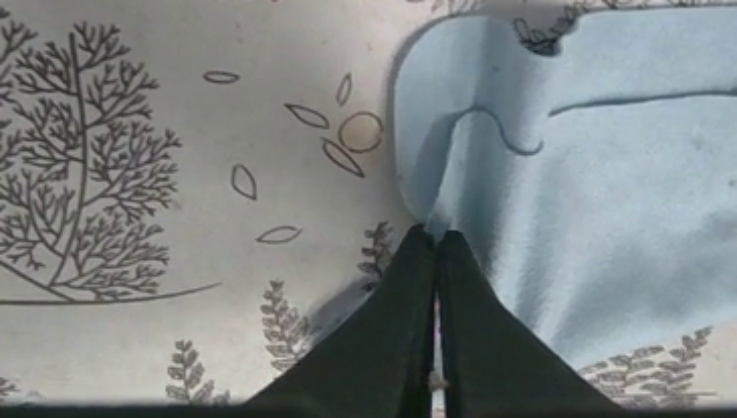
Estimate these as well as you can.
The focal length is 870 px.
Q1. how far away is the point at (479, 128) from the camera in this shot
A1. 14.1 centimetres

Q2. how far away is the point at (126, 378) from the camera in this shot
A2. 14.8 centimetres

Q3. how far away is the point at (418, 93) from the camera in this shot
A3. 13.5 centimetres

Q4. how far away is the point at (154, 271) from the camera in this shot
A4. 13.8 centimetres

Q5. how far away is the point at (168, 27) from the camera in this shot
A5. 11.6 centimetres

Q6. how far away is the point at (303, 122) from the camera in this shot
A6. 13.1 centimetres

